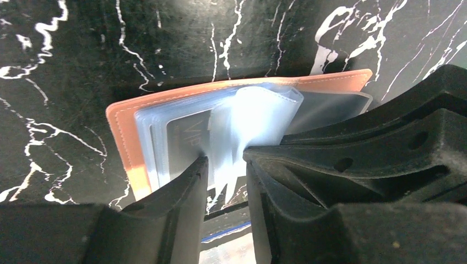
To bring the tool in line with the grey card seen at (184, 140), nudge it left.
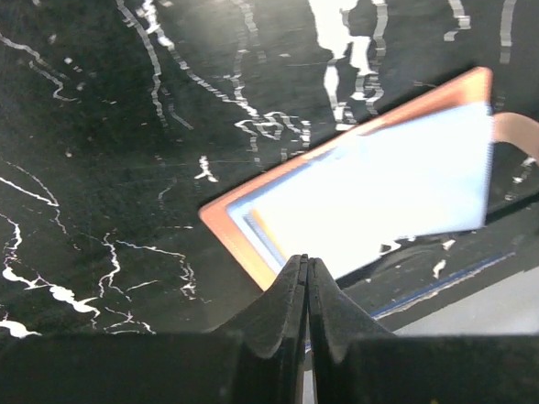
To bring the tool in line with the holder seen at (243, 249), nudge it left.
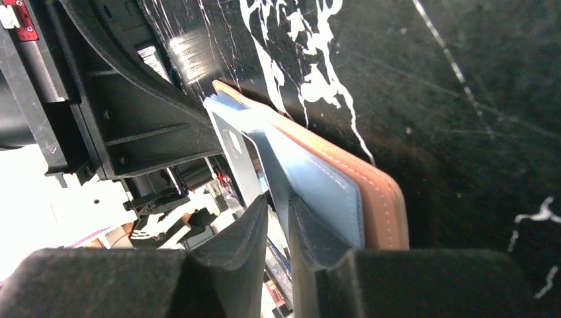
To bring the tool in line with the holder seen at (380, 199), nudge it right.
